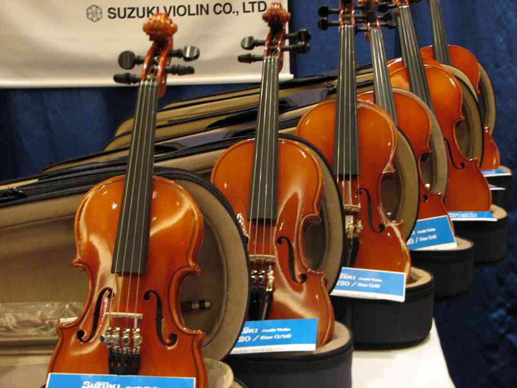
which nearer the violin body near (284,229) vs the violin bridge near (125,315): the violin bridge
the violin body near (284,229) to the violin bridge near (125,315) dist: 19.1 cm
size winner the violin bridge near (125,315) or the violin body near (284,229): the violin body
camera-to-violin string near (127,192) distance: 76.1 cm
